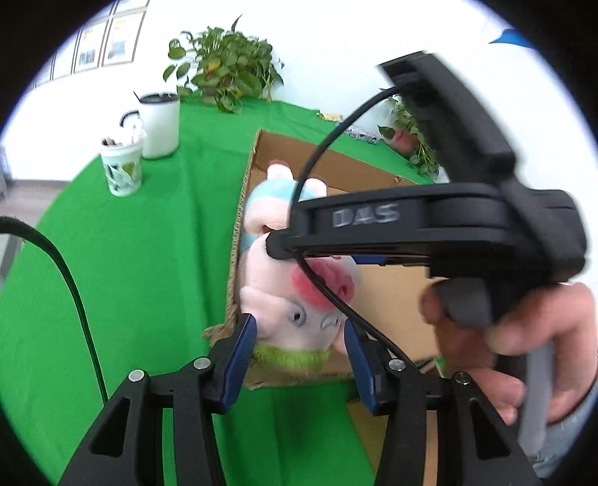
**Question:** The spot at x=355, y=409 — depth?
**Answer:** It's roughly 17.7 centimeters from the lens.

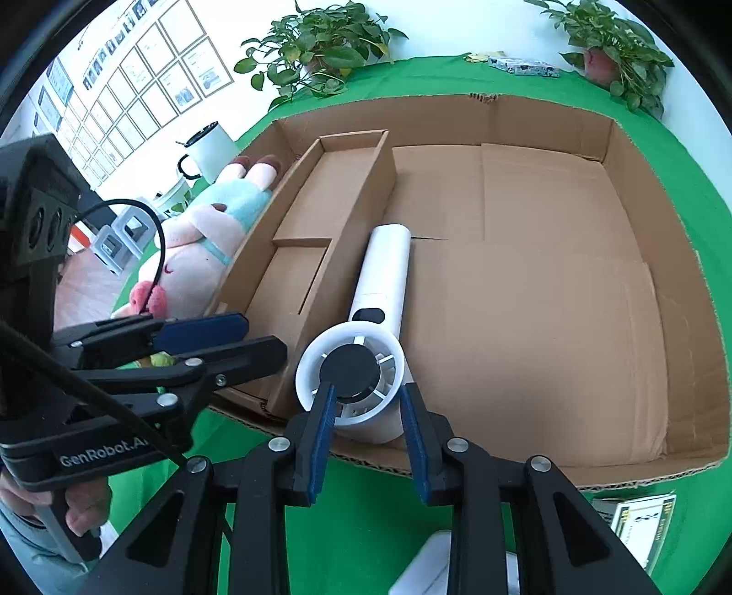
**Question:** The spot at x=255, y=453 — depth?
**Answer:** It's roughly 7.2 centimeters from the lens.

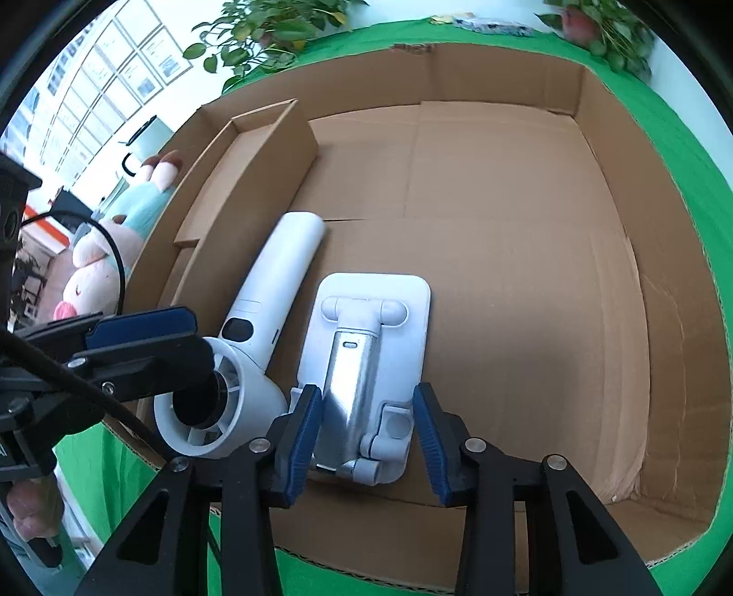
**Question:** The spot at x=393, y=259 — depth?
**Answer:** It's roughly 17.0 centimeters from the lens.

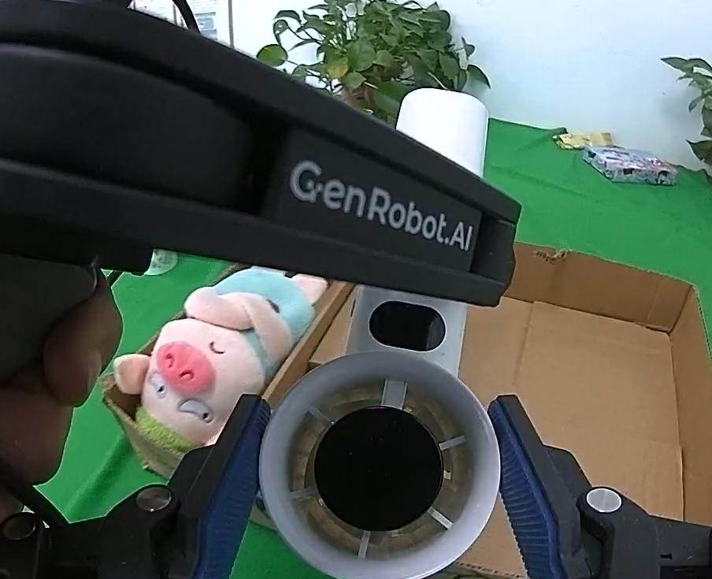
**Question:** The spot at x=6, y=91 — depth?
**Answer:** It's roughly 3.5 centimeters from the lens.

